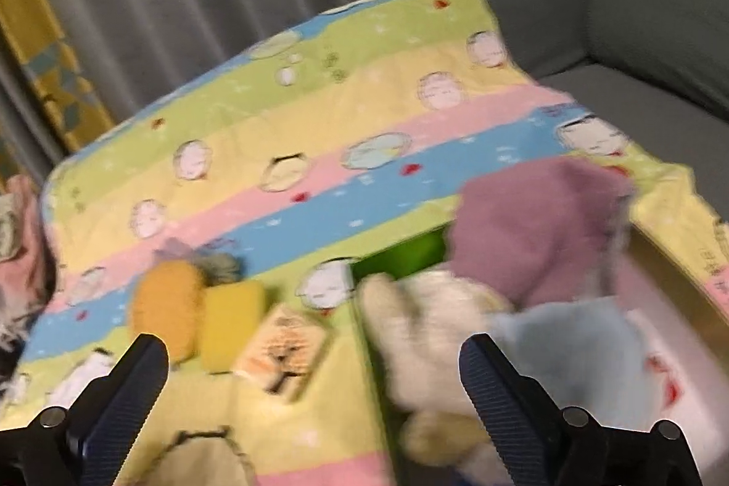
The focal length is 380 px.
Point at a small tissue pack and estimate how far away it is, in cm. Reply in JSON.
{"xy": [284, 353], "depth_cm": 30.0}
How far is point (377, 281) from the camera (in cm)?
24.5
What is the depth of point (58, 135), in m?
1.000
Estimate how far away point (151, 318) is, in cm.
39.6
